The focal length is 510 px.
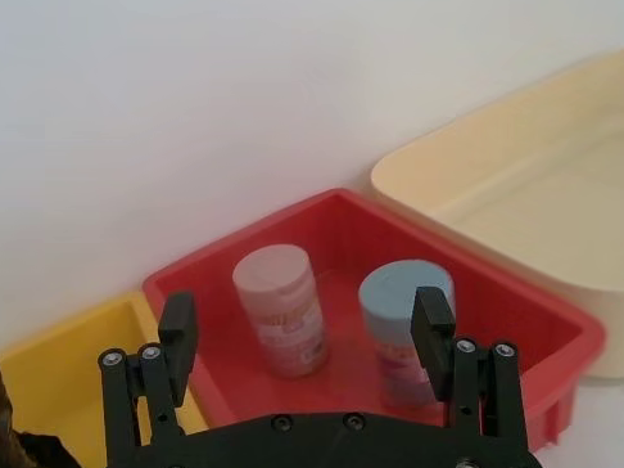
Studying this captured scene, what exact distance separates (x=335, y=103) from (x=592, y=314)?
0.800 ft

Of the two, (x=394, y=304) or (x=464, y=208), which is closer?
(x=394, y=304)

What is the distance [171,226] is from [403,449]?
0.969 ft

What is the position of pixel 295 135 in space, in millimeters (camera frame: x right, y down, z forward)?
(-13, -77, 405)

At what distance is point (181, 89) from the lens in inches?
13.56

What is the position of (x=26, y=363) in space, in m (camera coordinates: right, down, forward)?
(-0.195, 0.088, 0.329)

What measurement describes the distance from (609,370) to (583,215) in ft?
0.61

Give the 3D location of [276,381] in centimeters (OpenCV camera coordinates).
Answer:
(-2.6, 10.6, 35.9)

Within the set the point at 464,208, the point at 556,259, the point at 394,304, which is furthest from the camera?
the point at 464,208

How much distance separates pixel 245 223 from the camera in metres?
0.41

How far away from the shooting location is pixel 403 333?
27.2 cm

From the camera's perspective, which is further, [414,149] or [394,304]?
[414,149]

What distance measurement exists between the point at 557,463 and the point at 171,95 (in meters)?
0.33

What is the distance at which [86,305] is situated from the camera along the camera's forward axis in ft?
1.15

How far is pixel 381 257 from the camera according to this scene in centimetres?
40.7

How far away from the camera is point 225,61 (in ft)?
1.17

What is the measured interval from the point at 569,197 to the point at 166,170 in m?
0.37

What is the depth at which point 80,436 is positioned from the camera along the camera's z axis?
33.2 centimetres

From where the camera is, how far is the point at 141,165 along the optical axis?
0.34 metres

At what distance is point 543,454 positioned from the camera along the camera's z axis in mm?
285

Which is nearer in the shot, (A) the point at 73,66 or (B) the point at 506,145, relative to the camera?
(A) the point at 73,66

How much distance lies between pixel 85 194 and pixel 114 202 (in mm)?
20

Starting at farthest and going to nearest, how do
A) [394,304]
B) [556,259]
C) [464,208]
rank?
1. [464,208]
2. [556,259]
3. [394,304]
